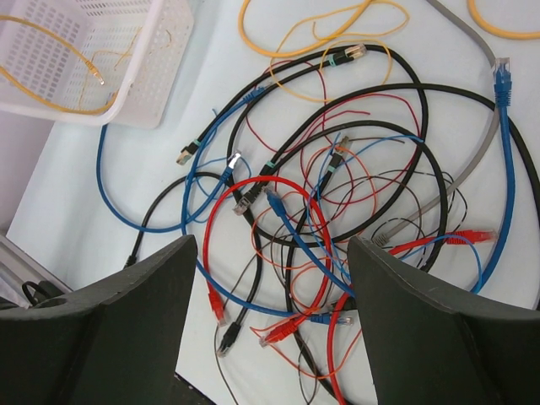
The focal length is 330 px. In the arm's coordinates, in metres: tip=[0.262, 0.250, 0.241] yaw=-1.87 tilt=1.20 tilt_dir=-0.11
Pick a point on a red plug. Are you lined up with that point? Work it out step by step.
Red plug: pixel (216, 304)
Where the gripper would land, going straight down: (365, 272)
Error right in the image ≈ -0.177 m
Error up in the image ≈ -0.034 m
Image right, in the arm's axes = (cos(yaw), sin(yaw)) = (cos(-1.87), sin(-1.87)) = (-0.295, -0.956)
Image up, in the arm's axes = (-sin(yaw), cos(yaw)) = (0.956, -0.295)
Move = error right × image right + error up × image up = -0.177 × (-0.295, -0.956) + (-0.034) × (0.956, -0.295) = (0.020, 0.179) m
New position = tip + move = (0.262, 0.250) + (0.020, 0.179) = (0.282, 0.429) m
Distance to move = √(0.020² + 0.179²) = 0.180 m
Lined up (within 0.02 m)? 0.180 ≥ 0.02, so no
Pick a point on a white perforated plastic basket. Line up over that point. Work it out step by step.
White perforated plastic basket: pixel (148, 31)
Where the gripper would land, going straight down: (365, 272)
Error right in the image ≈ -0.219 m
Error up in the image ≈ 0.292 m
Image right, in the arm's axes = (cos(yaw), sin(yaw)) = (cos(-1.87), sin(-1.87)) = (-0.295, -0.956)
Image up, in the arm's axes = (-sin(yaw), cos(yaw)) = (0.956, -0.295)
Move = error right × image right + error up × image up = -0.219 × (-0.295, -0.956) + 0.292 × (0.956, -0.295) = (0.344, 0.123) m
New position = tip + move = (0.262, 0.250) + (0.344, 0.123) = (0.606, 0.373) m
Distance to move = √(0.344² + 0.123²) = 0.365 m
Lined up already (within 0.02 m)? 0.365 ≥ 0.02, so no
